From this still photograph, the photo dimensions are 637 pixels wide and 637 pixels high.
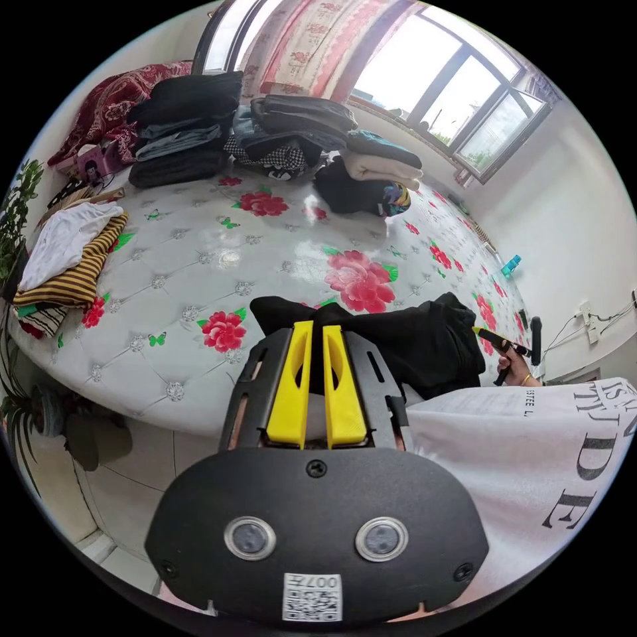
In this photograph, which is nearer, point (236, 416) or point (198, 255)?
point (236, 416)

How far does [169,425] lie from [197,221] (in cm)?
46.2

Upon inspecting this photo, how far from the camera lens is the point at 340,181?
530 mm

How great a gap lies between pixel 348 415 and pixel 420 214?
3.722 feet

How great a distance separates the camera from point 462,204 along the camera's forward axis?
154.3cm

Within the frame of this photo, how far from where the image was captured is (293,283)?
1.292 ft

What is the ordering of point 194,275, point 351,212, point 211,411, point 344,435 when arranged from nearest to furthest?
point 344,435, point 211,411, point 194,275, point 351,212

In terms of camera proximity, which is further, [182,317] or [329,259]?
[329,259]

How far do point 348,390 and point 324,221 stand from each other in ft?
1.816

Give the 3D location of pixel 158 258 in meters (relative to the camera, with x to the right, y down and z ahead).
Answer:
(-0.361, -0.144, 0.309)

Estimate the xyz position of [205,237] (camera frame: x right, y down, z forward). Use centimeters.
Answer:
(-27.3, -20.1, 36.7)

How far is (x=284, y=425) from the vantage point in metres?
0.063

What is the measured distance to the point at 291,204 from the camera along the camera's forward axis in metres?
0.506

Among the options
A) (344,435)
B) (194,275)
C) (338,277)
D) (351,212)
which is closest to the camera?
(344,435)

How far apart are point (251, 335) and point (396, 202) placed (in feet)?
2.045

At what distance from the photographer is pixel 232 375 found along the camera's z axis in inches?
11.03

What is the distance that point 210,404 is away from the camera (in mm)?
250

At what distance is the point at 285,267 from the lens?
403mm

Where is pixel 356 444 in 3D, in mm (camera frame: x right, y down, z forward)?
(14, 45, 61)

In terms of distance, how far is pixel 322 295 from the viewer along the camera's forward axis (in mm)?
404

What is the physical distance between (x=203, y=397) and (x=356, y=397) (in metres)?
0.282

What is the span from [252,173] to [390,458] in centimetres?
80.8
